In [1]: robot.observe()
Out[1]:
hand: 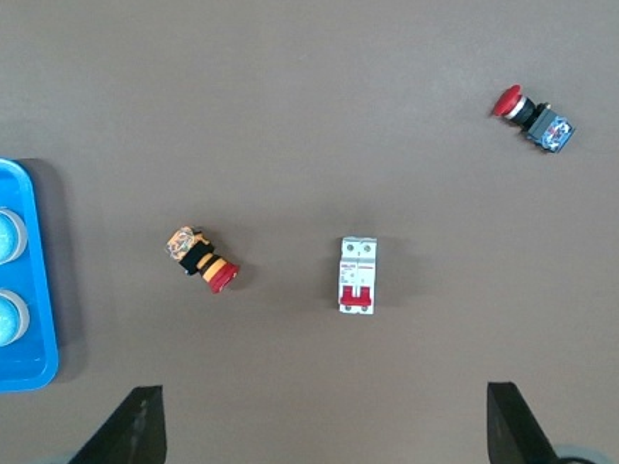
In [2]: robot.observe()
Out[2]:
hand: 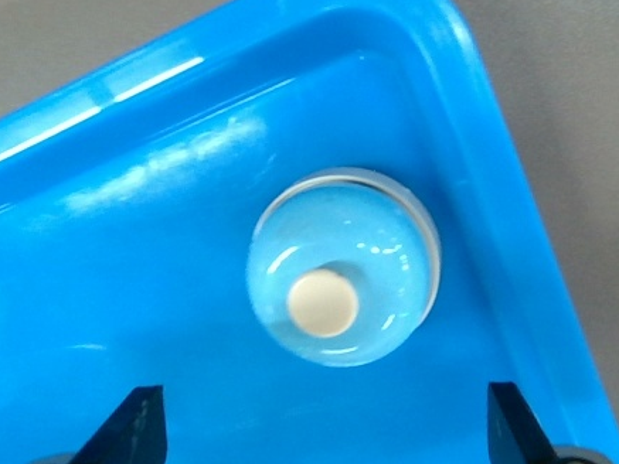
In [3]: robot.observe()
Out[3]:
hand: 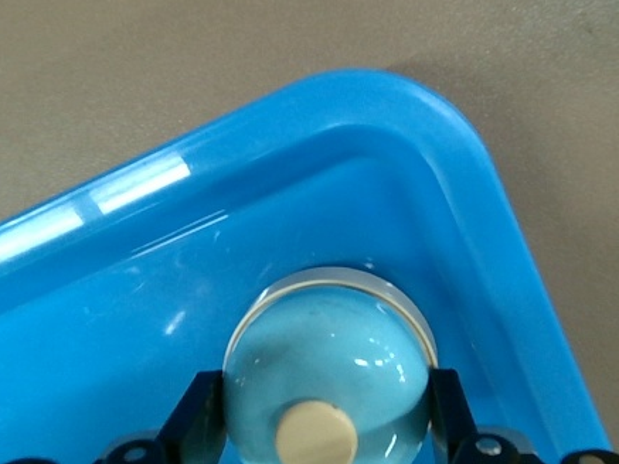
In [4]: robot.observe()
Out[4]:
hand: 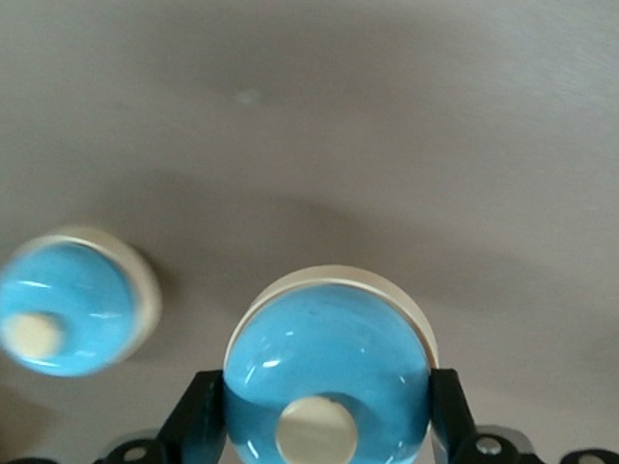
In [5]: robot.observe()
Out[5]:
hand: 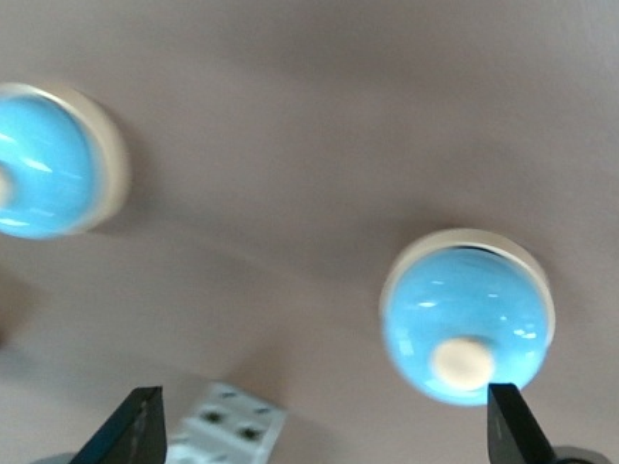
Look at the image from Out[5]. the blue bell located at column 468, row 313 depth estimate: 18cm
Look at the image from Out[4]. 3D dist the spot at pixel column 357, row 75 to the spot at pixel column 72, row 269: 14cm
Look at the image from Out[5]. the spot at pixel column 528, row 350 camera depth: 18cm
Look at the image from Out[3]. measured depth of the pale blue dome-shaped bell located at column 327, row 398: 14cm
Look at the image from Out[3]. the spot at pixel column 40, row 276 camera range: 17cm
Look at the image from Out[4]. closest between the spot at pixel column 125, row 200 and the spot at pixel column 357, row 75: the spot at pixel column 357, row 75
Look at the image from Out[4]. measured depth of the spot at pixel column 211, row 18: 22cm
